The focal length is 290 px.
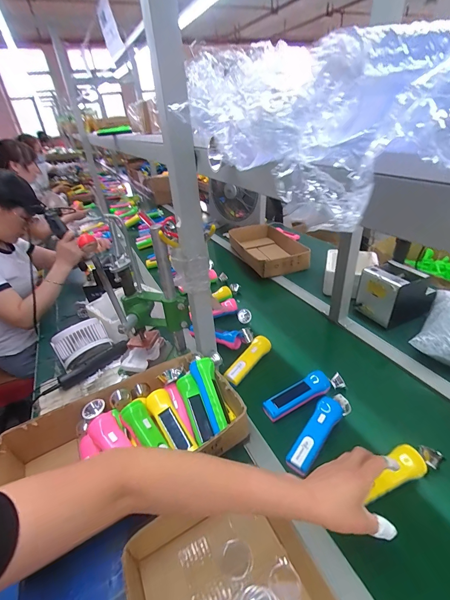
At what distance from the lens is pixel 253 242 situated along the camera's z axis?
4.774 ft

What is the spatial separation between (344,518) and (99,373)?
2.102 feet

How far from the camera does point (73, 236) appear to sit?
0.966 metres

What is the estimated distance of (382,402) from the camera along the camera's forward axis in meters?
0.758

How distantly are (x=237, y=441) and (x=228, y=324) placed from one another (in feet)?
1.420

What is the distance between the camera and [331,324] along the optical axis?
0.923 m

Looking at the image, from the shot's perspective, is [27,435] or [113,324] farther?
[113,324]

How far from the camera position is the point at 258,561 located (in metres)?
0.427

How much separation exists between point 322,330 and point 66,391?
0.748m

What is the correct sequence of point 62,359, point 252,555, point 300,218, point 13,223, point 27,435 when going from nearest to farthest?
point 252,555
point 27,435
point 62,359
point 13,223
point 300,218

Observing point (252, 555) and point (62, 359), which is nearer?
point (252, 555)

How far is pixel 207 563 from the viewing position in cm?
43.0

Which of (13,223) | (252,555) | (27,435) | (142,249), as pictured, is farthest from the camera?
(142,249)

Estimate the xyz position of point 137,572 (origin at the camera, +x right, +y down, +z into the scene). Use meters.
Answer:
(-0.124, 0.384, 0.413)

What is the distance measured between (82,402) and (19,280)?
2.249 ft

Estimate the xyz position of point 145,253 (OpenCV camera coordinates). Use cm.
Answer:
(-42.3, -24.5, 153.4)

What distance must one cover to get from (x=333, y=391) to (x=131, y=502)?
0.507 metres

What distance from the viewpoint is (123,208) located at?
7.456 feet

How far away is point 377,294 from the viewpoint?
0.830 meters

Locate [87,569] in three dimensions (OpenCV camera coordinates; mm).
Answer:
(-210, 411, 446)

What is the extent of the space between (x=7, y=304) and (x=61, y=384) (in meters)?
0.421

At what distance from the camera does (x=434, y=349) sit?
0.686m

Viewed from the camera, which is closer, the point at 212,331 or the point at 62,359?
the point at 212,331
